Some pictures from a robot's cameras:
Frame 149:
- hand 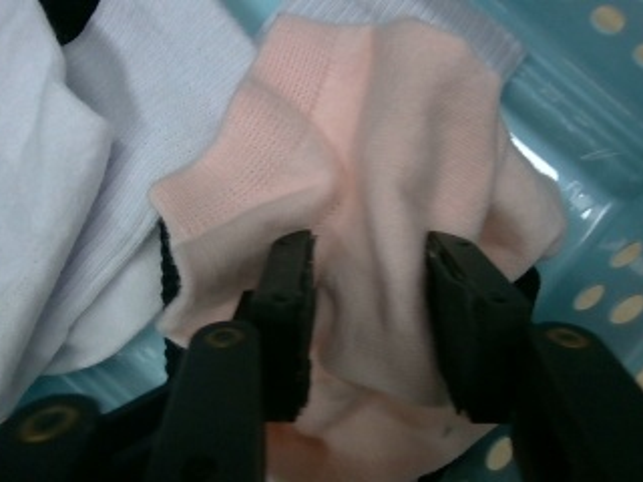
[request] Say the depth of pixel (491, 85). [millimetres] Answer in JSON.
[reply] {"estimate_mm": 96}
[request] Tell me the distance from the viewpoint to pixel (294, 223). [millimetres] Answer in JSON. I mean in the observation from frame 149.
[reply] {"estimate_mm": 98}
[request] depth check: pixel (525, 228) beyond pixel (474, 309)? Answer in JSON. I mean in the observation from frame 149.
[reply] {"estimate": true}
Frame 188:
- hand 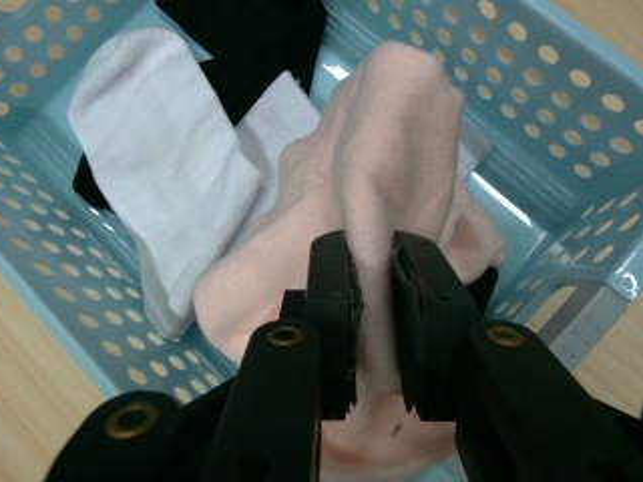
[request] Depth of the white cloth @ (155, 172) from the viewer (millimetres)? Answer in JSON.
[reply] {"estimate_mm": 230}
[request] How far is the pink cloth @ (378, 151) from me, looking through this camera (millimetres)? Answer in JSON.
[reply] {"estimate_mm": 107}
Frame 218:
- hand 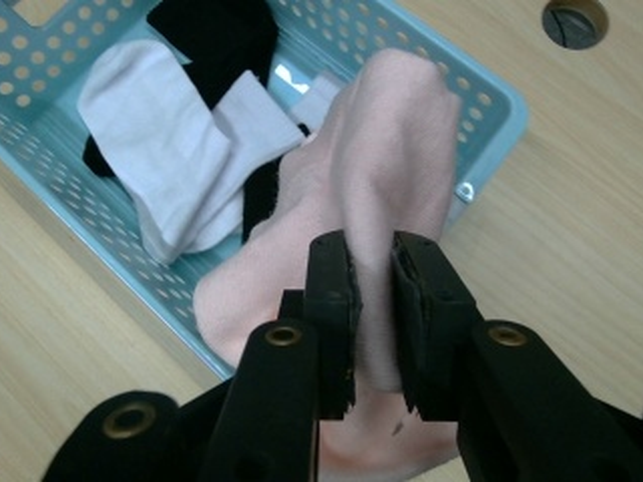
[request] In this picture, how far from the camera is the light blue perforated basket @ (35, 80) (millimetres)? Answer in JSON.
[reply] {"estimate_mm": 312}
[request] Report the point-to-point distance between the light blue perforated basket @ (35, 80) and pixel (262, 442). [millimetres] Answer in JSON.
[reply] {"estimate_mm": 354}
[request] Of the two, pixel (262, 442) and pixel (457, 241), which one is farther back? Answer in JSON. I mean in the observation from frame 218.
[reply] {"estimate": "pixel (457, 241)"}
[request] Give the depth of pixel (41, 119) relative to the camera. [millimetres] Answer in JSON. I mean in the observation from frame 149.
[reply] {"estimate_mm": 111}
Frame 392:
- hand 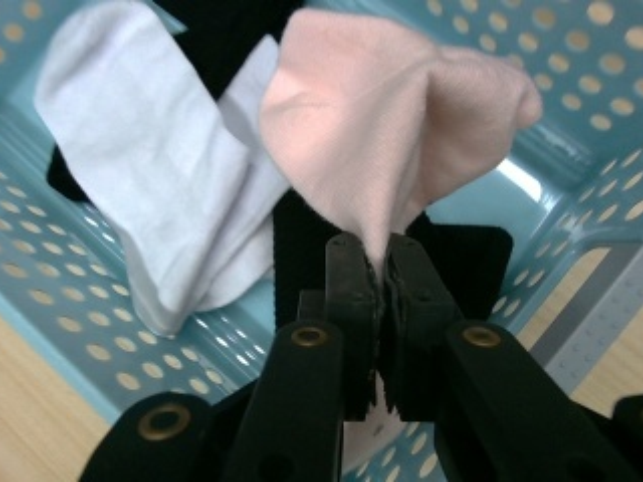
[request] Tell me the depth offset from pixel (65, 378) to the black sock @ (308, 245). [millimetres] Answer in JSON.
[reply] {"estimate_mm": 50}
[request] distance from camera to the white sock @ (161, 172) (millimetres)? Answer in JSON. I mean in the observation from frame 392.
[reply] {"estimate_mm": 204}
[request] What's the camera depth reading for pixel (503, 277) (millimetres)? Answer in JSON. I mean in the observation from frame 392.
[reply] {"estimate_mm": 184}
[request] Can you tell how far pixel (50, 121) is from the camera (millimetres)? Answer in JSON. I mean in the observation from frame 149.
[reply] {"estimate_mm": 109}
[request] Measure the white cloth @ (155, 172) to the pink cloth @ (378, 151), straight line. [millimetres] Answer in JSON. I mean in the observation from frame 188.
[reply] {"estimate_mm": 160}
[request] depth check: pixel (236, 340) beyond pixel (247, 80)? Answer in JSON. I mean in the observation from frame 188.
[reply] {"estimate": false}
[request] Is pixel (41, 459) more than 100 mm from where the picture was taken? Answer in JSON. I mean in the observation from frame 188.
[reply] {"estimate": true}
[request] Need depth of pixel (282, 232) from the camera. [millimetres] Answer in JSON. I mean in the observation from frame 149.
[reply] {"estimate_mm": 98}
